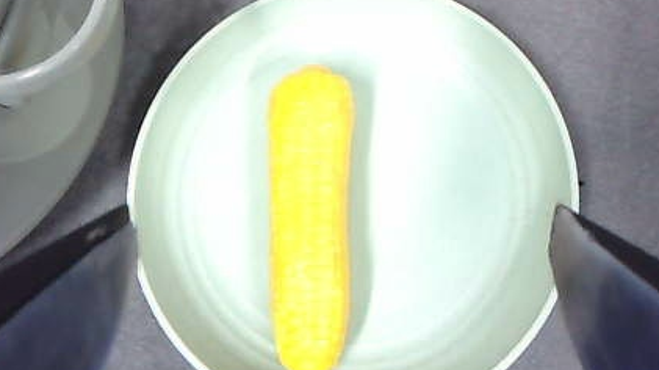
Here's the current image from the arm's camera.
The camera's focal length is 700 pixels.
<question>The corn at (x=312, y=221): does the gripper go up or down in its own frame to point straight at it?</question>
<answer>down</answer>
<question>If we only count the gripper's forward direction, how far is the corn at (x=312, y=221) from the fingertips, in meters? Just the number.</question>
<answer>0.143</answer>
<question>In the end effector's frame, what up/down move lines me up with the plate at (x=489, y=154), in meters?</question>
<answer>0.080 down</answer>
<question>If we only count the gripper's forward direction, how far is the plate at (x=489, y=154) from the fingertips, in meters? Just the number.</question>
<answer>0.188</answer>
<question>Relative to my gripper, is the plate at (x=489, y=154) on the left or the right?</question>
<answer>right</answer>
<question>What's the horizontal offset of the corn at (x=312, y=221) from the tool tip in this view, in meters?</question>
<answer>0.013 left</answer>
